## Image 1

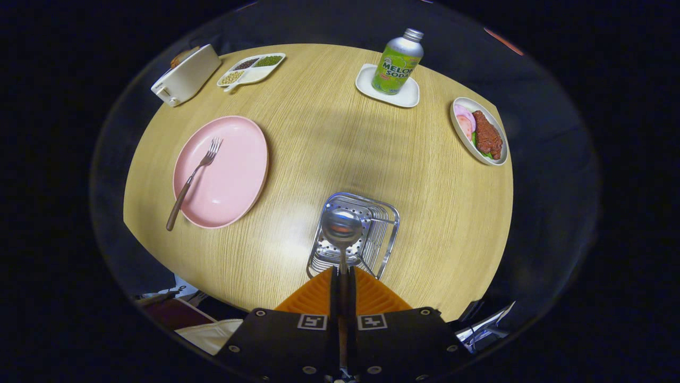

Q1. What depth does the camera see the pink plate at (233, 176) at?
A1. 24.0 centimeters.

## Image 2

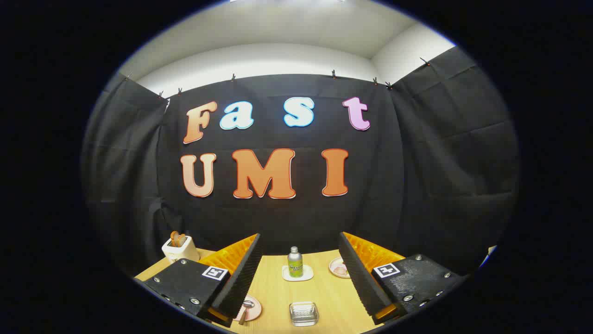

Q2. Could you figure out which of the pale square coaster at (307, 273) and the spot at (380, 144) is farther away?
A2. The spot at (380, 144).

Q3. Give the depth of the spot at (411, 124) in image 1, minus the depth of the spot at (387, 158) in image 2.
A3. -53.9 centimeters.

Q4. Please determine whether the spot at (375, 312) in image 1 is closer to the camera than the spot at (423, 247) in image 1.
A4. Yep.

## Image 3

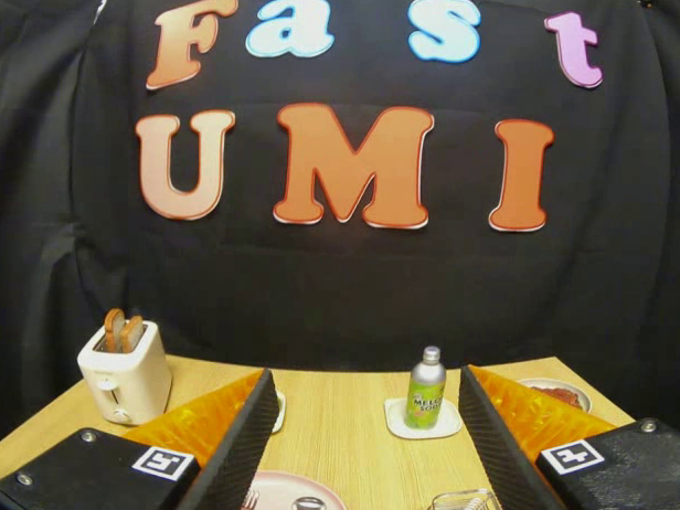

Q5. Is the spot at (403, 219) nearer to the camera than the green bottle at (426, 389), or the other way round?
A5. The green bottle at (426, 389).

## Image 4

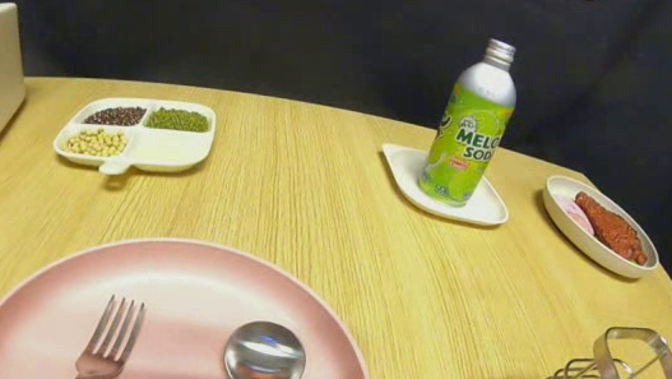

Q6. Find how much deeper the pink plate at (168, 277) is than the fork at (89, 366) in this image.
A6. 7.1 centimeters.

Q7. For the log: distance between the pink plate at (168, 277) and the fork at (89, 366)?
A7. 8.4 centimeters.

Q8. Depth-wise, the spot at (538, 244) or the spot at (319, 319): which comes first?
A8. The spot at (319, 319).

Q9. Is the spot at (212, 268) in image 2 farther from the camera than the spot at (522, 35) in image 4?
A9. Nope.

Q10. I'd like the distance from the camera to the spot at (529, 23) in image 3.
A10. 62.0 centimeters.

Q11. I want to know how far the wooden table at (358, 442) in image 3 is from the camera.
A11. 53.0 centimeters.

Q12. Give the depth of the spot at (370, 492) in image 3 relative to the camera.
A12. 40.8 centimeters.

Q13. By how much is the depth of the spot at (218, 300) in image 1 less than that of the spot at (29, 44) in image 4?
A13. 35.2 centimeters.

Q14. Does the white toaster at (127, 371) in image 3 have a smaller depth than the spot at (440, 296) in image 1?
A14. Nope.

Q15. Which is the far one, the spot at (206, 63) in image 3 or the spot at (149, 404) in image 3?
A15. The spot at (206, 63) in image 3.

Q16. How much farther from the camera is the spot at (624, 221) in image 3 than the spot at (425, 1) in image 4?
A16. 13.2 centimeters.

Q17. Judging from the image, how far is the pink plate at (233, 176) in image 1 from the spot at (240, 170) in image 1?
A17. 1.6 centimeters.

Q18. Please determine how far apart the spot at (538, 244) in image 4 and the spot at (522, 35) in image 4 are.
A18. 41.7 centimeters.

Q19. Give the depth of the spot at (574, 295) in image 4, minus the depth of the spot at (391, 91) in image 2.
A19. -49.6 centimeters.

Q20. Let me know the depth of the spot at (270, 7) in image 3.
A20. 66.4 centimeters.

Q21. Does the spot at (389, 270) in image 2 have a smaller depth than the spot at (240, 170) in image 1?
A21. Yep.

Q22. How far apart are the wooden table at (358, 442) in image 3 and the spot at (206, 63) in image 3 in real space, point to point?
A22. 96.6 centimeters.

